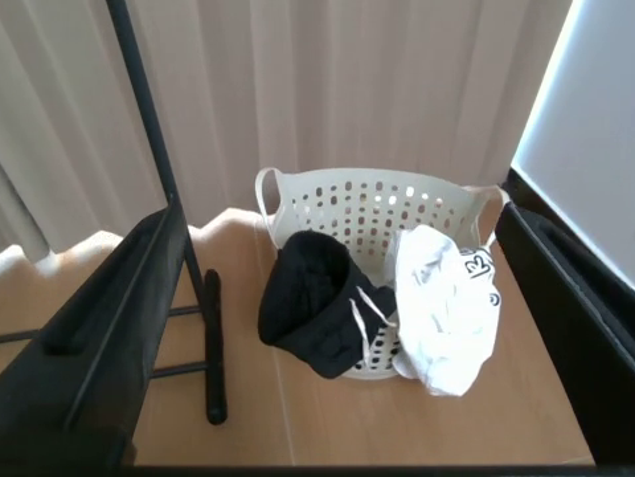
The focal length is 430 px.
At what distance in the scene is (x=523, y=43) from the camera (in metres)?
1.128

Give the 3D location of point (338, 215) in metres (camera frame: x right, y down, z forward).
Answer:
(0.050, -0.057, 1.040)

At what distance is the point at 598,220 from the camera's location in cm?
110.1

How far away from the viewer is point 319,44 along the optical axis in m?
1.015

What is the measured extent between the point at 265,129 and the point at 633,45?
863 mm

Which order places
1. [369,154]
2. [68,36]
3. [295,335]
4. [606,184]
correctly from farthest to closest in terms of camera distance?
[369,154]
[606,184]
[68,36]
[295,335]

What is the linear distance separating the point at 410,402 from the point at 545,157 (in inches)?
32.49

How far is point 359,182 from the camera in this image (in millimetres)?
992

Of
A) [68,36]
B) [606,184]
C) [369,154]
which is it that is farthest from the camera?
[369,154]

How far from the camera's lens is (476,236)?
0.845 m

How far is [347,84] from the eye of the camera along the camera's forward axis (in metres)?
1.100

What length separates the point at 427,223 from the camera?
0.993 metres

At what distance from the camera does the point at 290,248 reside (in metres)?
0.739

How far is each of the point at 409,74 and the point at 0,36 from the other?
928 millimetres

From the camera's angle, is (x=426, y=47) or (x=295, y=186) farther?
(x=426, y=47)

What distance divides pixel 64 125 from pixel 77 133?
0.033 metres

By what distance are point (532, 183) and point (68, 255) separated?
1.403m

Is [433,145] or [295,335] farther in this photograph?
[433,145]

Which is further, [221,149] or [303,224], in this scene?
[221,149]

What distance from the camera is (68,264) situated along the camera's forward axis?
1.206 meters

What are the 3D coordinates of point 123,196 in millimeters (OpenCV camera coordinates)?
(-533, -116, 1174)

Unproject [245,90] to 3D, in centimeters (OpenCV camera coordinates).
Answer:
(-17.8, -36.6, 106.0)

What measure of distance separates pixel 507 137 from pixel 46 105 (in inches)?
49.92
